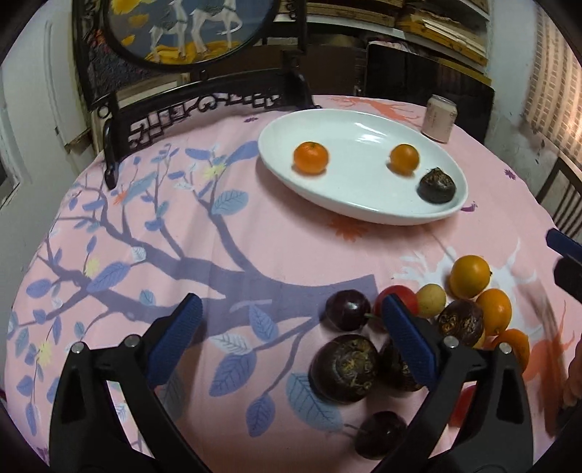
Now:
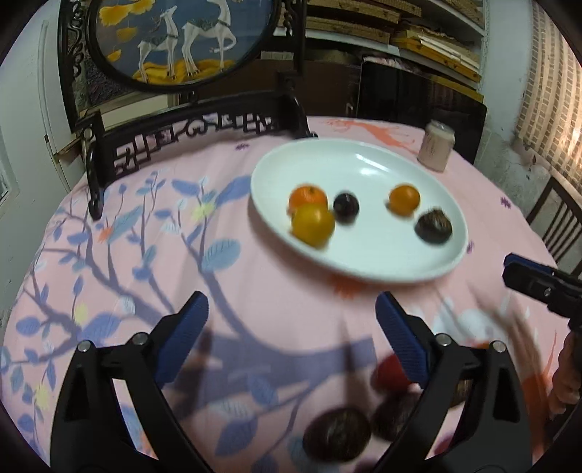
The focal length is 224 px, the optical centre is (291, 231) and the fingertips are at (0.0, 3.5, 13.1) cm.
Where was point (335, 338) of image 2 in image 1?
[338, 275]
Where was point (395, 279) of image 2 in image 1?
[395, 219]
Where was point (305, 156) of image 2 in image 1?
[308, 121]
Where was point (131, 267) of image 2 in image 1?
[144, 221]
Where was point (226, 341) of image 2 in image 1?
[230, 275]
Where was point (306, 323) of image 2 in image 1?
[308, 260]
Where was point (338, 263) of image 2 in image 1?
[339, 203]
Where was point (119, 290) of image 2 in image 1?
[131, 242]
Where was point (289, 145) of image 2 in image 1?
[294, 113]
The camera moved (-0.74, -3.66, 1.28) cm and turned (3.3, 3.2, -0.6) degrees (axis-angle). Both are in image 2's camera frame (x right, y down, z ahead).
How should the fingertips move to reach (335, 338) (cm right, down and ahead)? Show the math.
Same point in image 1: (338, 275)
Lens distortion: too large to triangulate
Depth ≈ 14.8 cm
Right of the camera ≈ 3.3 cm
Down from the camera ≈ 7.8 cm
From the fingertips = (right, down, depth) - fingertips = (3.3, 7.8, 14.8) - (0.0, 3.5, 13.1) = (3.3, 4.3, 1.7) cm
Between the fingers? no
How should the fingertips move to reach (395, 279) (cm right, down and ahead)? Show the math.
Same point in image 1: (395, 219)
Lens distortion: too large to triangulate
Depth ≈ 14.5 cm
Right of the camera ≈ 7.5 cm
Down from the camera ≈ 3.4 cm
From the fingertips = (right, down, depth) - fingertips = (7.5, 3.4, 14.5) - (0.0, 3.5, 13.1) = (7.5, -0.1, 1.4) cm
Between the fingers? no
